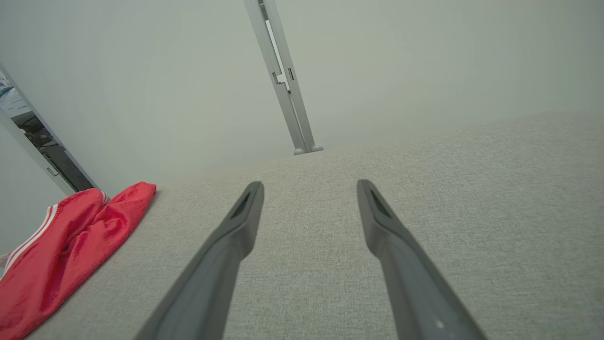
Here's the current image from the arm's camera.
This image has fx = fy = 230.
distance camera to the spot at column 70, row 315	28.5 centimetres.
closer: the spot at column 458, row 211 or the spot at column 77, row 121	The spot at column 458, row 211.
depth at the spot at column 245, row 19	64.4 centimetres.
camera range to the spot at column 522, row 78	61.7 centimetres.
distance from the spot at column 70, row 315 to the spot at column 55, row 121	103.8 centimetres.
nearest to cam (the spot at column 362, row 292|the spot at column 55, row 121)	The spot at column 362, row 292.
